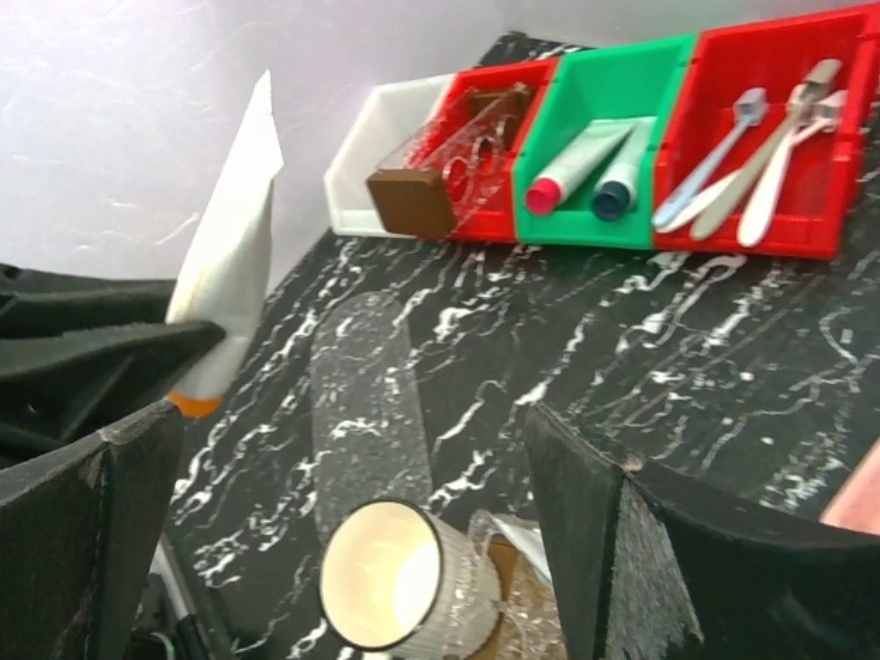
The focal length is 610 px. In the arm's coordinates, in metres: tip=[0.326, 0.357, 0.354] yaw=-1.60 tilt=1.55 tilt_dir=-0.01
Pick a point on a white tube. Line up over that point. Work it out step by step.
White tube: at (221, 282)
Going straight down, the gripper lands at: (654, 653)
Gap right in the picture ≈ -0.068 m
Gap up in the picture ≈ 0.086 m
Picture right, in the arm's axes = (cos(yaw), sin(yaw)) = (cos(-1.60), sin(-1.60)) = (-0.029, -1.000)
Picture up, in the arm's axes = (-sin(yaw), cos(yaw)) = (1.000, -0.029)
Move = gap right × picture right + gap up × picture up = -0.068 × (-0.029, -1.000) + 0.086 × (1.000, -0.029) = (0.088, 0.066) m
Target = tip + move = (0.326, 0.357) + (0.088, 0.066) = (0.414, 0.423) m
Length of the move = √(0.088² + 0.066²) = 0.110 m
Lined up to begin with (within 0.02 m)? 0.110 ≥ 0.02, so no
